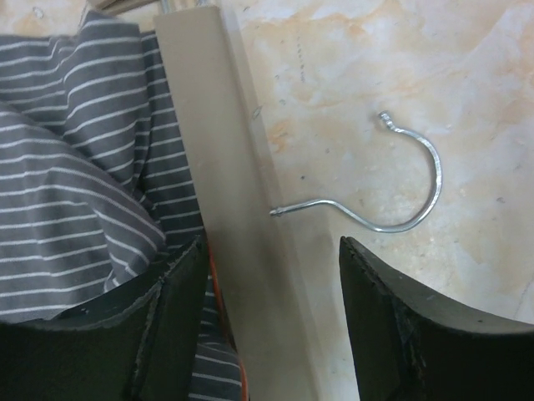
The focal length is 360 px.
The gap from the gripper tips to the grey striped underwear @ 54,195 is around 84 millimetres.
